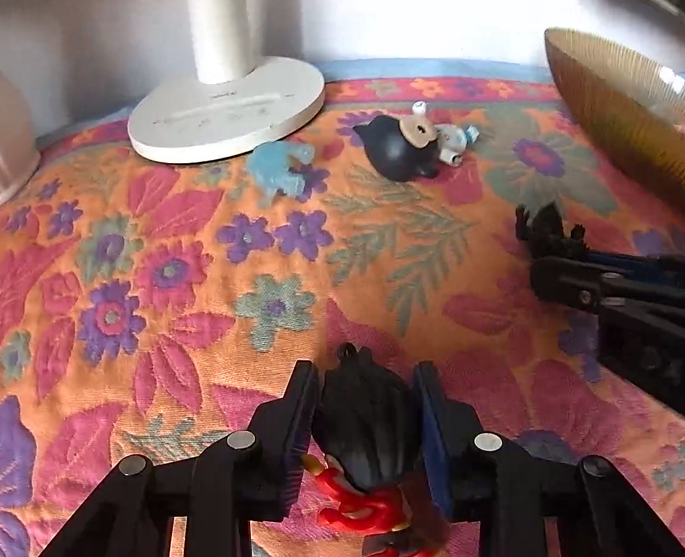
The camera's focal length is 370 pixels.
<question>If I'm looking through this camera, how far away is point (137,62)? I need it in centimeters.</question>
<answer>approx. 29.0 cm</answer>
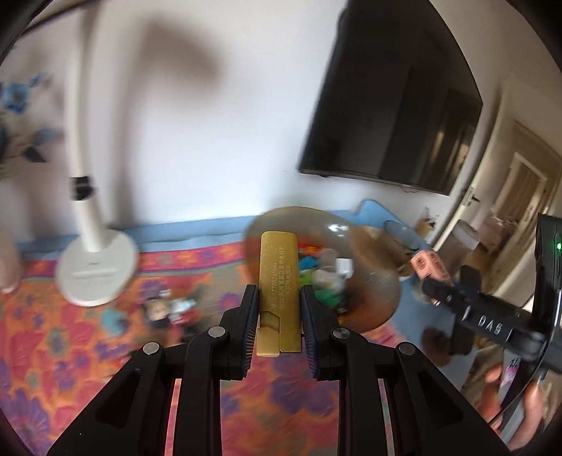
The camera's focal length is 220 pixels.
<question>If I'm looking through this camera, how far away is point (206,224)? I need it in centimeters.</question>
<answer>approx. 43.7 cm</answer>
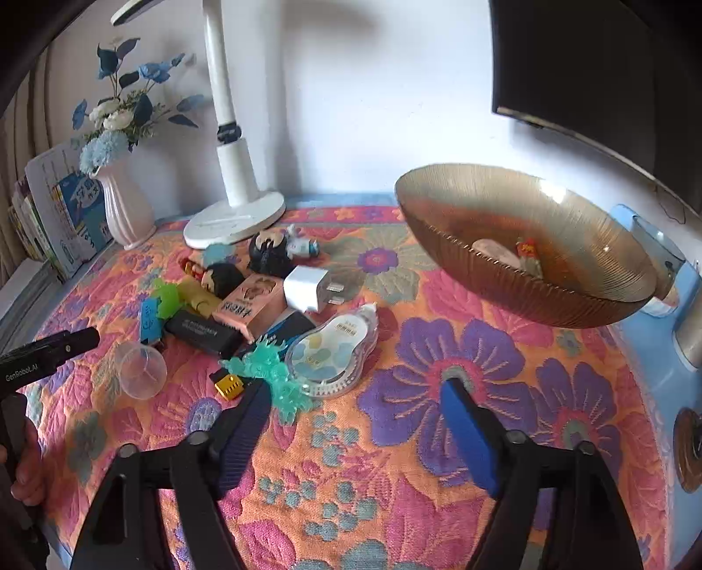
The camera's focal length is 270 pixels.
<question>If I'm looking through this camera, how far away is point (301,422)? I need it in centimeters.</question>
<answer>approx. 14.5 cm</answer>
